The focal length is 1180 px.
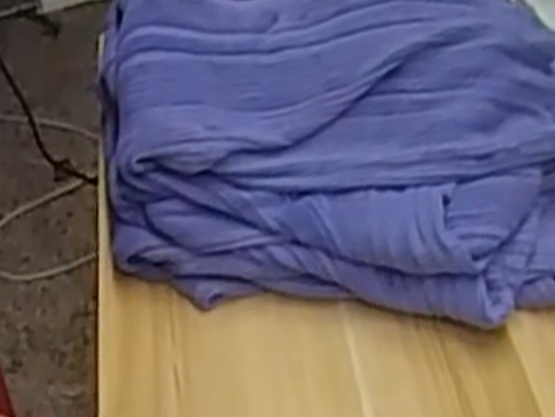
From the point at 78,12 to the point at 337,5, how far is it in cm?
159.1

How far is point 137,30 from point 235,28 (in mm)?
59

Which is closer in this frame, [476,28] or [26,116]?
[476,28]

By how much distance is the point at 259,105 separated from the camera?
0.668 m

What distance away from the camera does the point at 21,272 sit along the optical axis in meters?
1.681

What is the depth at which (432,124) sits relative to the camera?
67.5cm

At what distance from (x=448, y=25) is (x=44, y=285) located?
3.549 feet

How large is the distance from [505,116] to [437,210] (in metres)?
0.082

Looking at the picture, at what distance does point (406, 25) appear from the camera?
2.263ft

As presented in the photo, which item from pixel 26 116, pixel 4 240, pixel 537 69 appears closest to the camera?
pixel 537 69

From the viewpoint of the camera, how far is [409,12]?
2.291 ft

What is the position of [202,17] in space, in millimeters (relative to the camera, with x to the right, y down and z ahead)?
(-44, -114, 701)

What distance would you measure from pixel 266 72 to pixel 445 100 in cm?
10.2

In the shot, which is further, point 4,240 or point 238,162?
point 4,240

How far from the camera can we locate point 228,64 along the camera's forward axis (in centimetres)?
67.7

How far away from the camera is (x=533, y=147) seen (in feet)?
2.233

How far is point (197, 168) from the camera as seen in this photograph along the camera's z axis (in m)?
0.643

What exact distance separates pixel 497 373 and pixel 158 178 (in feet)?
0.681

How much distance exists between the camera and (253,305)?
672 mm

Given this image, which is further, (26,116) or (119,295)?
(26,116)

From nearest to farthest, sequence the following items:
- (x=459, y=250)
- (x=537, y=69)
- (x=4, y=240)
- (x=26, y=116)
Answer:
(x=459, y=250)
(x=537, y=69)
(x=4, y=240)
(x=26, y=116)

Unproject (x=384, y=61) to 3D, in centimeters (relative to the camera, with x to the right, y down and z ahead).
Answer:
(6.1, -8.4, 67.9)

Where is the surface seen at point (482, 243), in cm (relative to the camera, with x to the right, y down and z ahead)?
(10.9, 1.9, 64.6)
